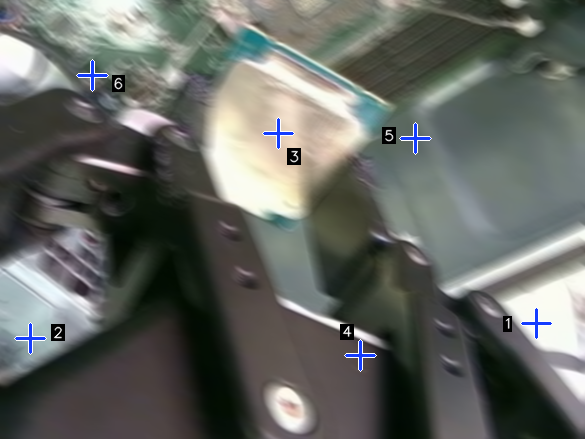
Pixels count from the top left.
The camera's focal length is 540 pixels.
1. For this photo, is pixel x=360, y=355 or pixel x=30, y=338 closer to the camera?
pixel x=360, y=355
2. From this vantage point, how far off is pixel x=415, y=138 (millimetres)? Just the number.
316
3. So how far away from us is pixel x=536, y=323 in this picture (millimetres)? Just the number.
400
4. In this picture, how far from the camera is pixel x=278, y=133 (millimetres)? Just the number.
143
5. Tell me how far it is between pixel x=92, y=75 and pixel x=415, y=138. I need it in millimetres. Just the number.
194
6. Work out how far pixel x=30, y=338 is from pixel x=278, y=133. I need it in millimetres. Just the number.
266
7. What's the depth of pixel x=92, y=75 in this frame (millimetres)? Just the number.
308
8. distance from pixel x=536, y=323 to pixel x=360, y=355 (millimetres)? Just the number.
352
